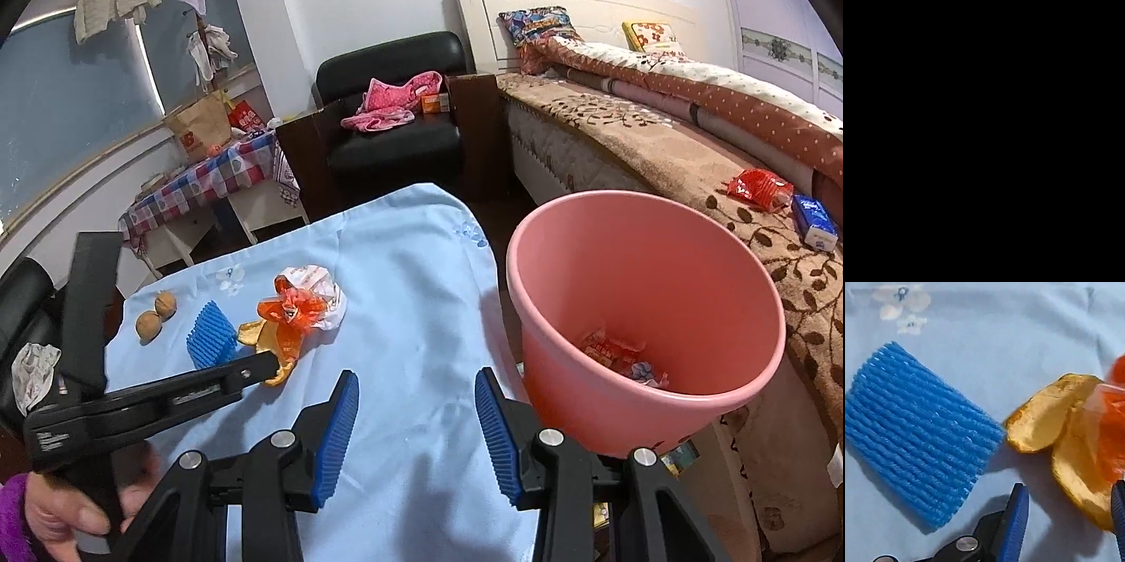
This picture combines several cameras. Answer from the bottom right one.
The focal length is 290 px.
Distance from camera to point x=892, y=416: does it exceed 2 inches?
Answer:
Yes.
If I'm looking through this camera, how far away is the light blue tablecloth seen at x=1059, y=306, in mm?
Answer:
Approx. 200 millimetres.
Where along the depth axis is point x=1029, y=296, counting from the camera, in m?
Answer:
Approx. 0.202 metres.
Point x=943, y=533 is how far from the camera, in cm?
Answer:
Approx. 12.3 centimetres.
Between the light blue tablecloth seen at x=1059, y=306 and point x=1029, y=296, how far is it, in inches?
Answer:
Approx. 1.0 inches.
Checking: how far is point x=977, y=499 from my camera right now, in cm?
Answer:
Approx. 13.2 centimetres.
